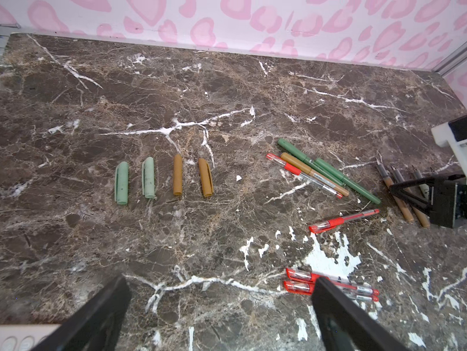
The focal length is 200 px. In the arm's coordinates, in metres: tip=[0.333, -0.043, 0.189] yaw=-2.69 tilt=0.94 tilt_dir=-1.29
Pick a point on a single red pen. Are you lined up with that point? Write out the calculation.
Single red pen: pixel (341, 220)
Where the gripper would land if it went straight down: (189, 280)
Offset right in the image ≈ 0.247 m
Offset up in the image ≈ 0.081 m
Image right, in the arm's axes = (cos(yaw), sin(yaw)) = (cos(-2.69), sin(-2.69)) = (-0.900, -0.436)
Image up, in the arm's axes = (-sin(yaw), cos(yaw)) = (0.436, -0.900)
Move = offset right × image right + offset up × image up = 0.247 × (-0.900, -0.436) + 0.081 × (0.436, -0.900) = (-0.187, -0.181) m
Target = tip + move = (0.333, -0.043) + (-0.187, -0.181) = (0.146, -0.224) m
Length of the move = √((-0.187)² + (-0.181)²) = 0.260 m
Lined up (within 0.02 m)? 0.260 ≥ 0.02, so no
